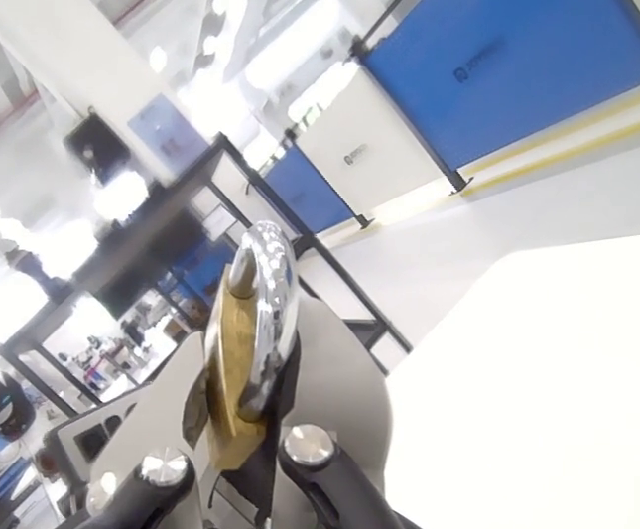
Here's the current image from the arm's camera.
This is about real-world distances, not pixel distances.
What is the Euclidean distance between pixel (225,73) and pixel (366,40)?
8.0 ft

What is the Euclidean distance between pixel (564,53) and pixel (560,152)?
1.6 ft

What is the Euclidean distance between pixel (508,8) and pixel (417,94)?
2.6 ft

